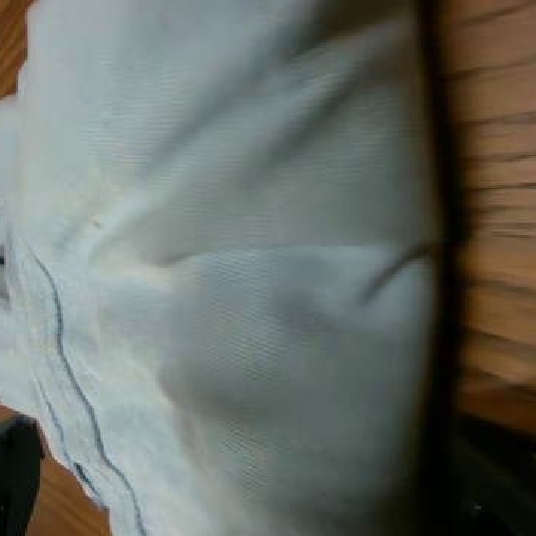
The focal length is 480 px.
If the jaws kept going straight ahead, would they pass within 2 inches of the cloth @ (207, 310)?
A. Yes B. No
A
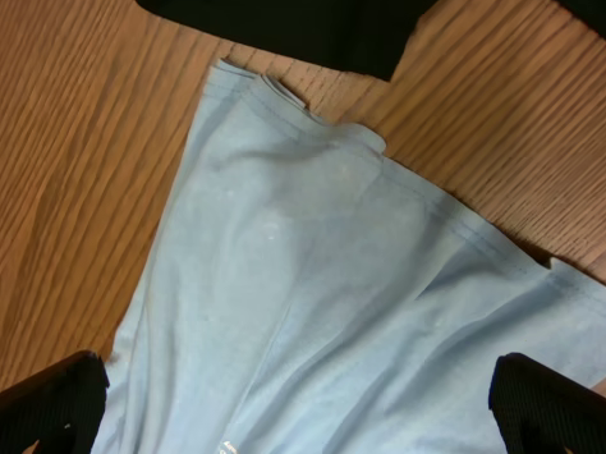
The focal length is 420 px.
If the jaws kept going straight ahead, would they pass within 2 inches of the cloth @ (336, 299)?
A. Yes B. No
B
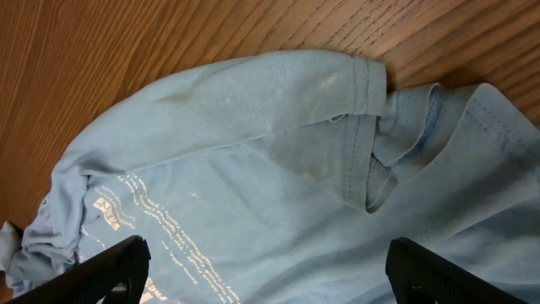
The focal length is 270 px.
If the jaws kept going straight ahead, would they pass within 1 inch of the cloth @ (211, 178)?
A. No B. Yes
A
